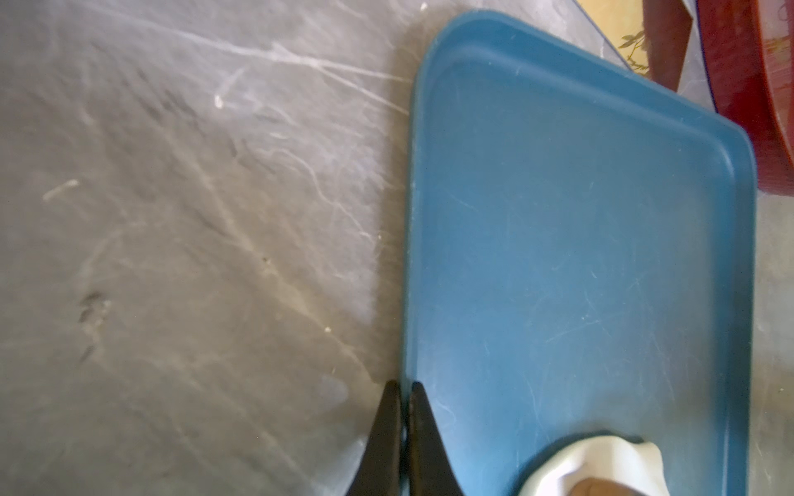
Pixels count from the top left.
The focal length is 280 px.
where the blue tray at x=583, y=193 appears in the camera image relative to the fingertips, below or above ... above
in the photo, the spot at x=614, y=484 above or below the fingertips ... below
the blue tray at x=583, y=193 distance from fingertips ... 5in
